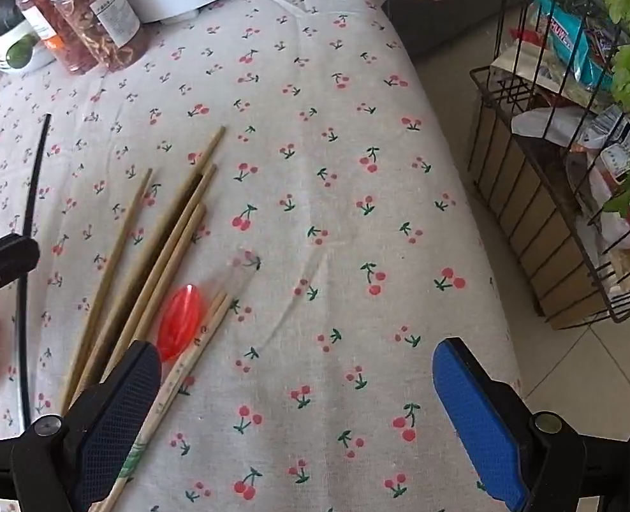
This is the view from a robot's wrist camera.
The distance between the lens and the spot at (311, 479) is 17.1cm.
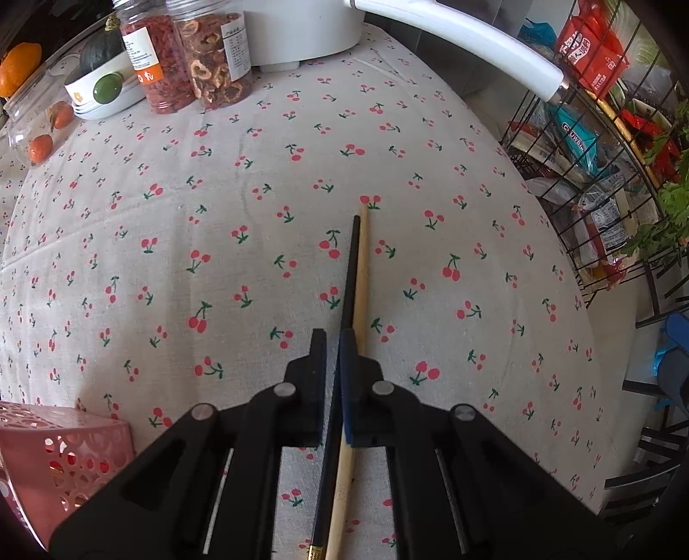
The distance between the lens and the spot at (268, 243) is 15.0cm.
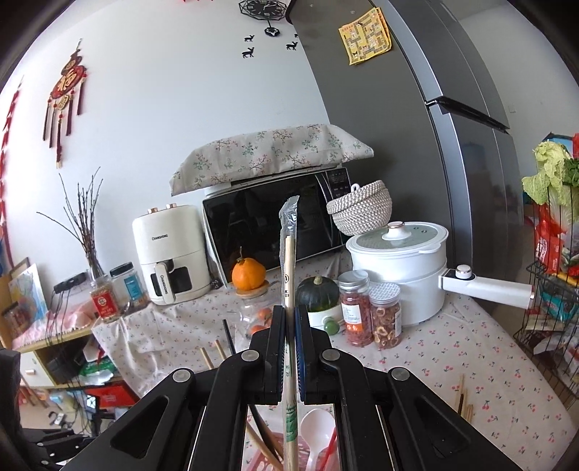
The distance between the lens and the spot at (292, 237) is 13.0cm.
